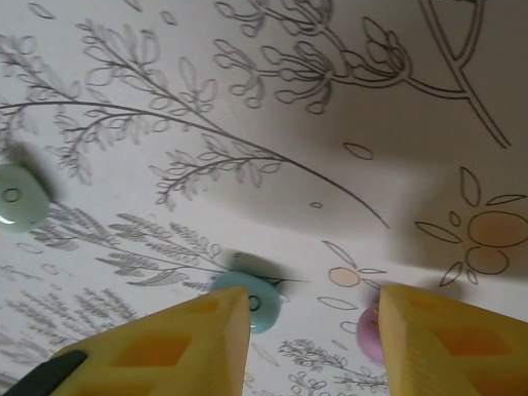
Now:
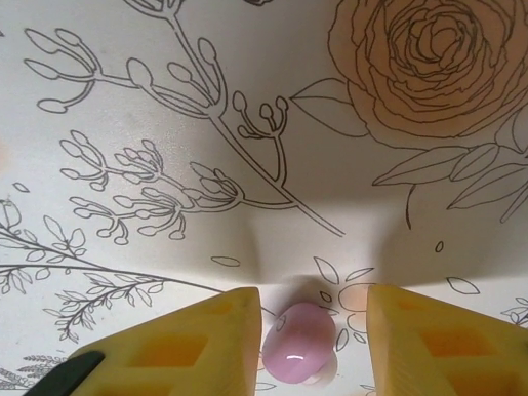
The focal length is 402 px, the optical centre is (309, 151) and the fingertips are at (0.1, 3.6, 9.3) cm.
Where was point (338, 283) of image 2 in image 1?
[476, 206]
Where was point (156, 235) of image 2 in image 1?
[293, 103]
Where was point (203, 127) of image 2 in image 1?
out of view
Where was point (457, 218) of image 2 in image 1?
out of view
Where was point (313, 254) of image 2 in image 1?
[461, 164]
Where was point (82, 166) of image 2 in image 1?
[240, 2]
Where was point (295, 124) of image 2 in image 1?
out of view
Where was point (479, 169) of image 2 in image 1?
out of view
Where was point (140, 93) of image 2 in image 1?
out of view
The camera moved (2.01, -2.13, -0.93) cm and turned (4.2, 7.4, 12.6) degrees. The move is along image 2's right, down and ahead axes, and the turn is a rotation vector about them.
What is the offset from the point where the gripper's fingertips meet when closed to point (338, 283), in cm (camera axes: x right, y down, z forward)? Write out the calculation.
Match in image 1: (476, 206)
Lens distortion: small
Without the rotation = (476, 206) rotated by (-4.2, -7.4, -12.6) degrees = (430, 202)
Disparity in x = 430 − 338 = 92 px
Pixels from centre = 430 − 309 = 121 px
Depth = (focal length × move right − pixels from centre × move ahead) ÷ disparity = (402 × 2.01 − 121 × (-0.93)) ÷ 92 = (808.02 − (-112.53)) ÷ 92 = 920.55 ÷ 92 = 10.0 cm
Right of the camera = (x − centre x) × depth ÷ focal length = (338 − 309) × 10.0 ÷ 402 = 0.7 cm
Down from the camera = (y − centre y) × depth ÷ focal length = (283 − 151) × 10.0 ÷ 402 = 3.3 cm
Offset = (right, down, depth) − fingertips = (0.7, 3.3, 10.0) − (0.1, 3.6, 9.3) = (0.6, -0.3, 0.7) cm
Between the fingers? maybe
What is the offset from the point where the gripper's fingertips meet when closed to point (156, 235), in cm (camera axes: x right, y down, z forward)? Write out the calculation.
Match in image 1: (293, 103)
Lens distortion: small
Without the rotation = (293, 103) rotated by (-4.2, -7.4, -12.6) degrees = (234, 142)
Disparity in y = 142 − 235 = -93 px
Pixels from centre = 142 − 151 = -9 px
Depth = (focal length × move down − pixels from centre × move ahead) ÷ disparity = (402 × (-2.13) − (-9) × (-0.93)) ÷ (-93) = (-856.26 − 8.37) ÷ (-93) = -864.63 ÷ (-93) = 9.3 cm
Right of the camera = (x − centre x) × depth ÷ focal length = (156 − 309) × 9.3 ÷ 402 = -3.5 cm
Down from the camera = (y − centre y) × depth ÷ focal length = (235 − 151) × 9.3 ÷ 402 = 1.9 cm
Offset = (right, down, depth) − fingertips = (-3.5, 1.9, 9.3) − (0.1, 3.6, 9.3) = (-3.6, -1.7, 0.0) cm
Between the fingers? maybe
